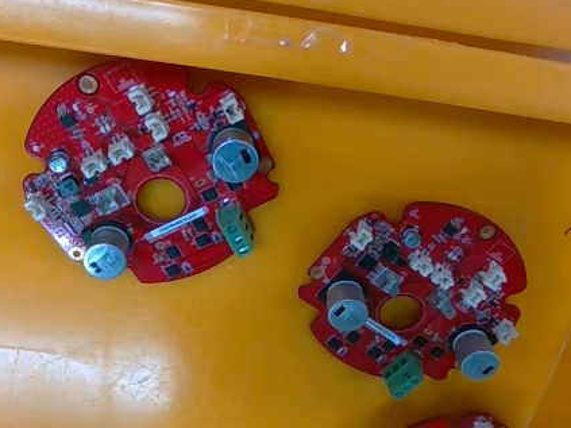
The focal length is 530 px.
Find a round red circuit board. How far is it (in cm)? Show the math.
Location: (443, 259)
Edge pixels: (308, 282), (506, 295)
Apparent size = √((506 − 308)² + (295 − 282)²) = 198 px
Physical size ≈ 8.3 cm
Distance = focal length × physical size / apparent size = 530 × 8.3 / 198 = 22.2 cm
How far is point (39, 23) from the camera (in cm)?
12.9
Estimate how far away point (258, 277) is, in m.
0.229
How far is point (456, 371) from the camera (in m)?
0.253
